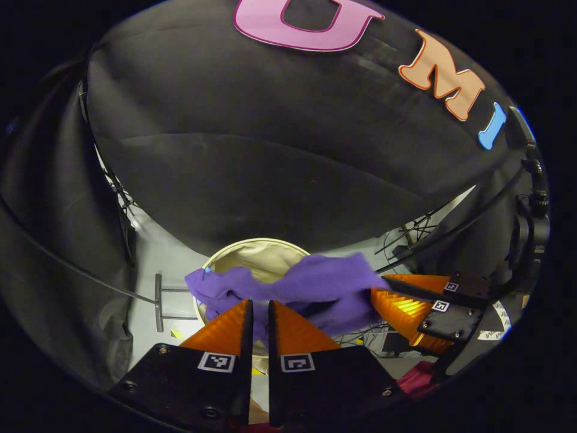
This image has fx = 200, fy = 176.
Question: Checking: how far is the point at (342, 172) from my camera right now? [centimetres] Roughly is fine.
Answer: ~48 centimetres.

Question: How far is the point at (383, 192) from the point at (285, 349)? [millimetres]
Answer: ~598 millimetres.

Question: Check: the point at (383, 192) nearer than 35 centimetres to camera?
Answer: Nope.

